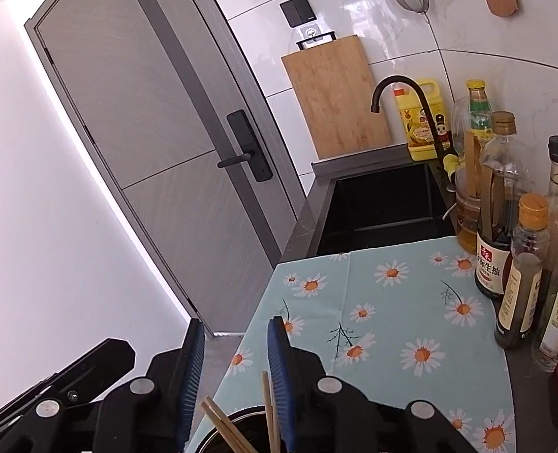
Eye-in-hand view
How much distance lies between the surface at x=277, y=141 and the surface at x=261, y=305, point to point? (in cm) Around 67.5 cm.
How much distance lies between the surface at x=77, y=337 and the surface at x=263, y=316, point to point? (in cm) Around 113.2 cm.
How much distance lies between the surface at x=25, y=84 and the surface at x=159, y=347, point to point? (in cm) Around 162.5 cm.
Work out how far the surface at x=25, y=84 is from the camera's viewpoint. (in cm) I'd say 102.7 cm.
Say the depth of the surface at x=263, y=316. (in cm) 55.6 cm or so.
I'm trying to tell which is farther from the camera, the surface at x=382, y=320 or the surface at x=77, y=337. Looks like the surface at x=77, y=337.
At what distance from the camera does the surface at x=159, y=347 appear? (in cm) That's 159.0 cm.
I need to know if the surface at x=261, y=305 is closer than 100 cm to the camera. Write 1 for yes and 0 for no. 1
